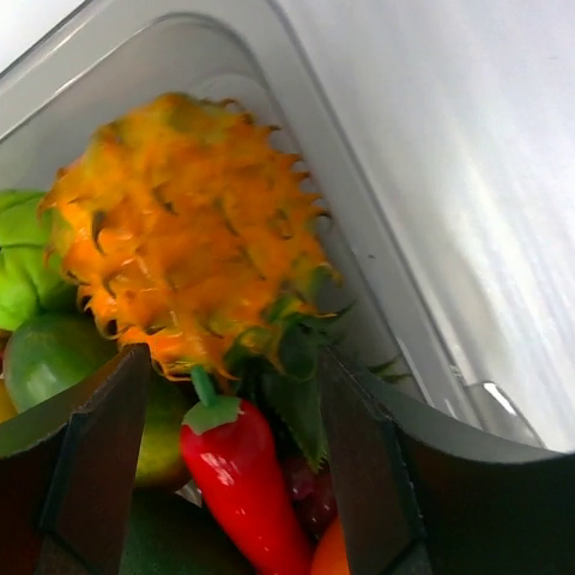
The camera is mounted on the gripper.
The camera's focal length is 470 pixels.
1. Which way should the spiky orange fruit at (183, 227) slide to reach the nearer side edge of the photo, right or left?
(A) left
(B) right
(A)
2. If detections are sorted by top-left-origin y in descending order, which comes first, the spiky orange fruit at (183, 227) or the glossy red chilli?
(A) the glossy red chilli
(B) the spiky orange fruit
(A)
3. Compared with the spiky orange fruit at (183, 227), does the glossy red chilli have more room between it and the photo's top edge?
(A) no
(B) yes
(B)
